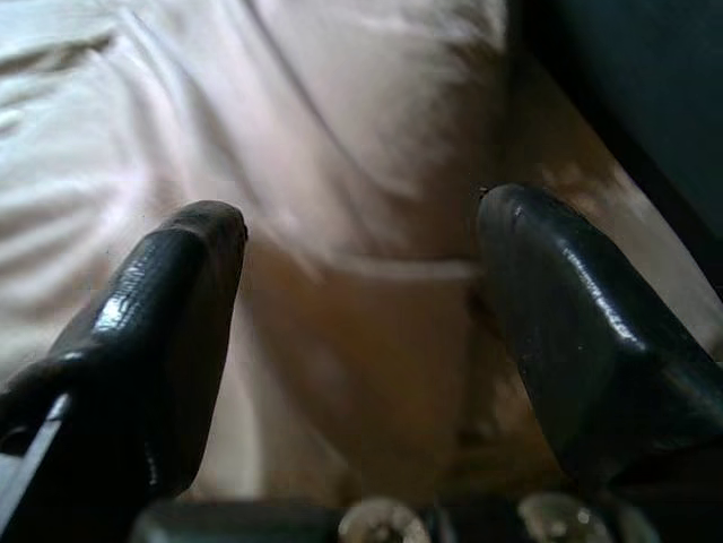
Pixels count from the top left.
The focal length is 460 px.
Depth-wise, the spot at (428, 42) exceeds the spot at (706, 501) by 24 centimeters.
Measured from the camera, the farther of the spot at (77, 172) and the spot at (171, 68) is the spot at (171, 68).
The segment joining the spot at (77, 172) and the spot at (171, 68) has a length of 11 centimeters.
